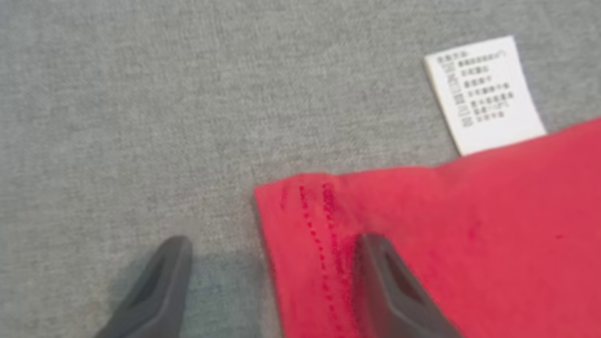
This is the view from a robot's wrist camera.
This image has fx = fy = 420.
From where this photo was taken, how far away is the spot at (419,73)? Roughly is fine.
Its depth is about 124 millimetres.
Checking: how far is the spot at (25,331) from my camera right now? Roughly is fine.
I'd say 88 millimetres.
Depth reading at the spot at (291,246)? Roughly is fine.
Around 101 millimetres.
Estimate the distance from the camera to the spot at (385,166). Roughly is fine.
113 millimetres.
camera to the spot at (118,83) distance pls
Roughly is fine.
Close to 110 millimetres.
